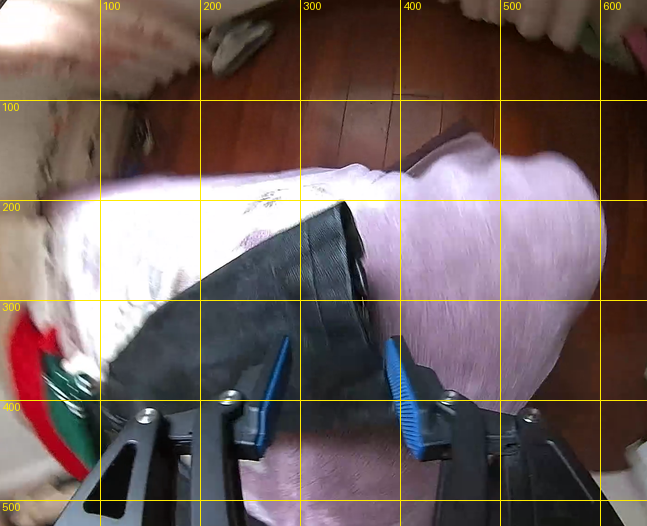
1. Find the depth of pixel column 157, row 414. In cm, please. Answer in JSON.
{"estimate_cm": 6.3}
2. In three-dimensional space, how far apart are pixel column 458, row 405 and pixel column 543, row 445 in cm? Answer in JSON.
{"estimate_cm": 2.8}
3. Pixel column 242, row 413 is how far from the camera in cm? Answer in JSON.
{"estimate_cm": 6.8}
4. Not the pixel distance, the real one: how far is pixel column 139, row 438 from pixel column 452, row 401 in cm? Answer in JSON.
{"estimate_cm": 8.5}
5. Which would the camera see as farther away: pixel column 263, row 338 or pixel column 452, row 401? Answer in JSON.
{"estimate": "pixel column 263, row 338"}
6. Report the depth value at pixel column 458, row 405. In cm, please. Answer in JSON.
{"estimate_cm": 6.4}
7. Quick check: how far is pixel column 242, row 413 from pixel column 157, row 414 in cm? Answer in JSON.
{"estimate_cm": 2.6}
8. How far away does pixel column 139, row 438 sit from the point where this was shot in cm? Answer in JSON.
{"estimate_cm": 5.1}
